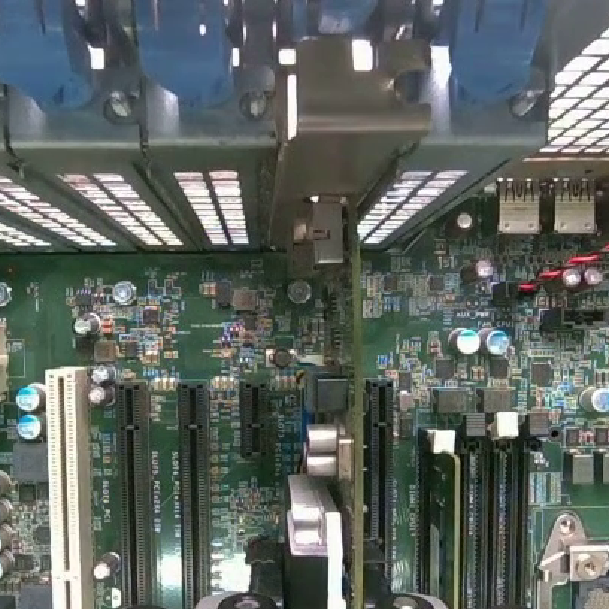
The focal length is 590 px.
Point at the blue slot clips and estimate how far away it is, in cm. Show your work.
Location: (185, 45)
Edge pixels: (138, 56), (231, 48)
Size in the image = sqrt((231 - 138)**2 + (56 - 48)**2) = 93 px
True size ~ 1.2 cm
Depth = focal length * true size / size in the image = 590 * 1.2 / 93 = 7.6 cm
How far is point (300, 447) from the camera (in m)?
0.20
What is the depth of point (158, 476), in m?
0.20
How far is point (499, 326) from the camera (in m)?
0.20
